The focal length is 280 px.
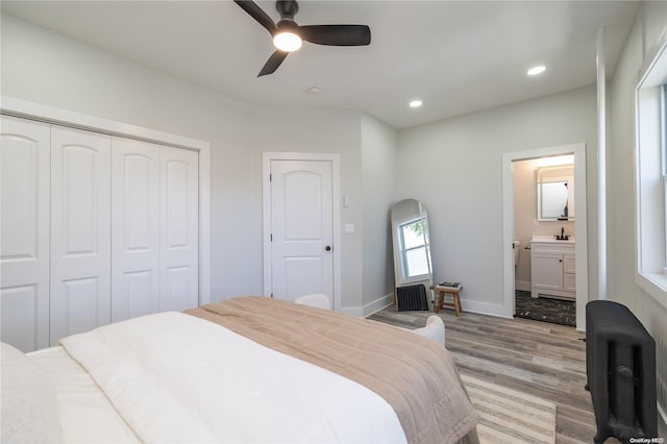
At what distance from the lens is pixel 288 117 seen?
3.48 meters

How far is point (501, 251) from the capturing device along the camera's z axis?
11.6 ft

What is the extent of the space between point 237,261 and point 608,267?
386 cm

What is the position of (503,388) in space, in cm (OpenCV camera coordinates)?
(124, 121, 205)

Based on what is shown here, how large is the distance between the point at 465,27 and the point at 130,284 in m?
3.41

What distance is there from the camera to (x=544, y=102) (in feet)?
10.7

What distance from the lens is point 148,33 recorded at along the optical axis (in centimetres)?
211

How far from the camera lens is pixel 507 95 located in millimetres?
3215

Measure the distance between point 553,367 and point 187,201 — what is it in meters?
3.62

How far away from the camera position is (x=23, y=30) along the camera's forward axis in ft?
6.43

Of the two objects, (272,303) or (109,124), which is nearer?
(272,303)

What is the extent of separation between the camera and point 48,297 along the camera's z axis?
207cm

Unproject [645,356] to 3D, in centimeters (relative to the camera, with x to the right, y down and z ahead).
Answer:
(153, 66, 138)

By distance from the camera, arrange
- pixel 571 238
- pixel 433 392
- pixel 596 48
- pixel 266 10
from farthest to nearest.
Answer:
pixel 571 238, pixel 596 48, pixel 266 10, pixel 433 392

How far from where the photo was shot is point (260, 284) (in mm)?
3404

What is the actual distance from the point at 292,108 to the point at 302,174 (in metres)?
0.82

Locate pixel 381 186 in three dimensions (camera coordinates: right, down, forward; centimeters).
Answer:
(70, -52, 404)

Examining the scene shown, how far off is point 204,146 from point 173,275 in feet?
4.40

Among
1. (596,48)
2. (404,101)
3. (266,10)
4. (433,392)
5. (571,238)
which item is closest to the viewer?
(433,392)

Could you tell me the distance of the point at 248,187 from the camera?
3355 mm

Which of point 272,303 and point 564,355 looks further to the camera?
point 564,355

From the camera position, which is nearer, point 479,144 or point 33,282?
point 33,282
